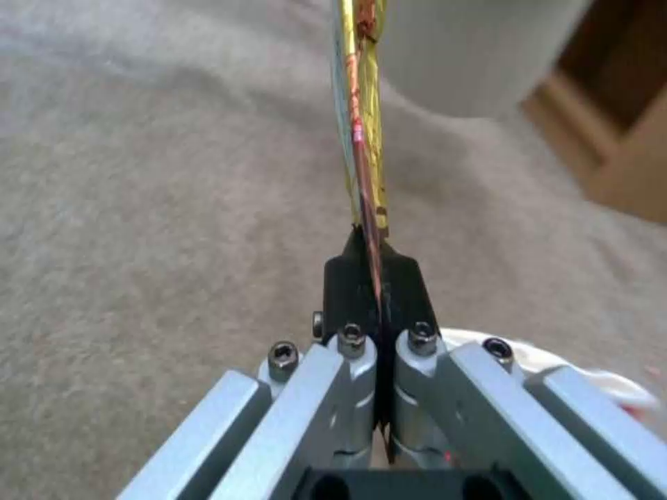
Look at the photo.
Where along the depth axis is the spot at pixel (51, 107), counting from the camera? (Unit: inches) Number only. 11.0
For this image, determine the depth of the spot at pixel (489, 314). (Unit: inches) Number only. 12.9
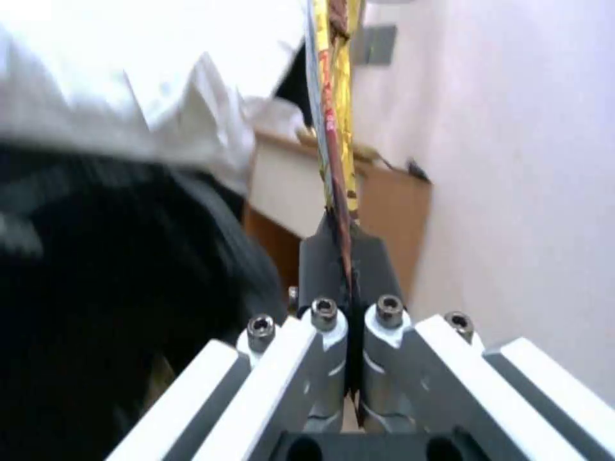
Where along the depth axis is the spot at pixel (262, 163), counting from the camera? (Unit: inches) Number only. 34.8
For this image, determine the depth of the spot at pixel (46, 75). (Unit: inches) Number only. 24.0
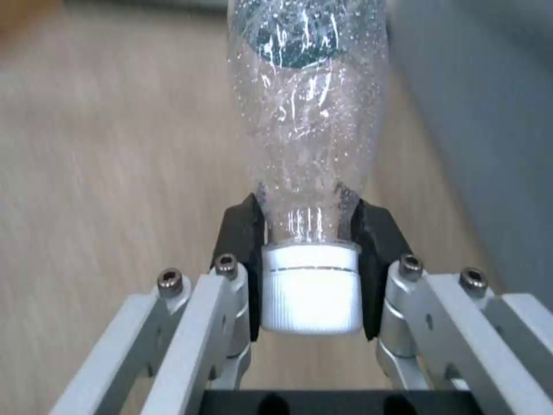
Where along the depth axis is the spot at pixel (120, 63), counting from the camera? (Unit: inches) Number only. 19.4
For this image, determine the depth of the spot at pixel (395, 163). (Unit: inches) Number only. 16.2
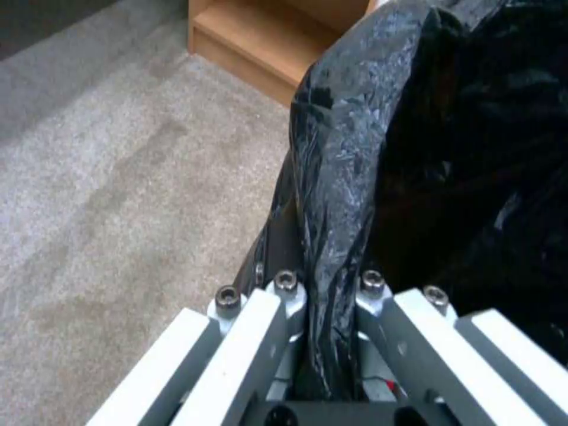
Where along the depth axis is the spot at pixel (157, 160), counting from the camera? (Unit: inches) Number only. 20.8
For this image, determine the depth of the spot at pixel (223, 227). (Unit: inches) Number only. 19.4
